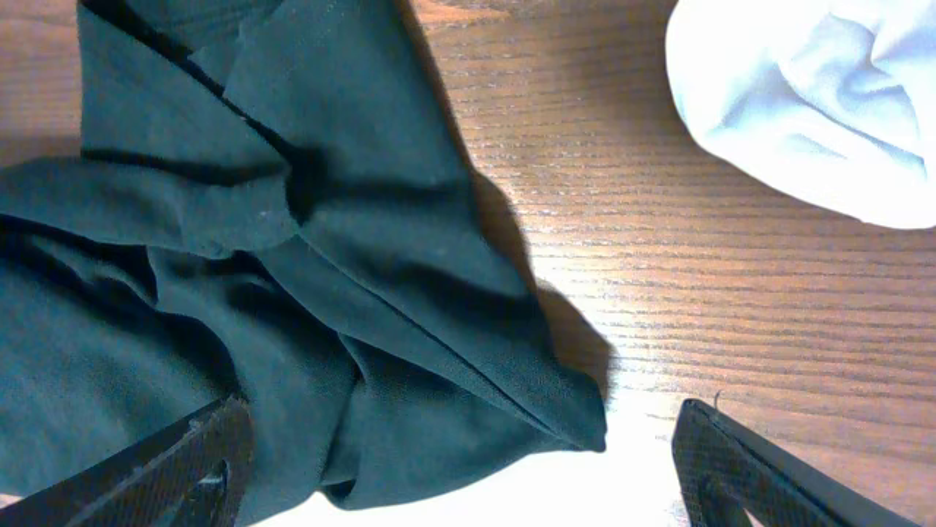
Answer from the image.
Prompt: State the distance between the gripper fingertips and the cloth located at x=249, y=256. Report lengths in cm. Answer in JSON.
Response: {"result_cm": 16.0}

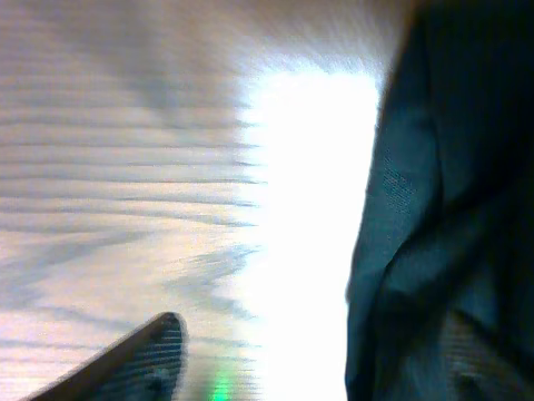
Prompt: State the distance between the gripper fingertips and the black garment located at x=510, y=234. Report lengths in cm. Answer in JSON.
Response: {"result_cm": 7.4}

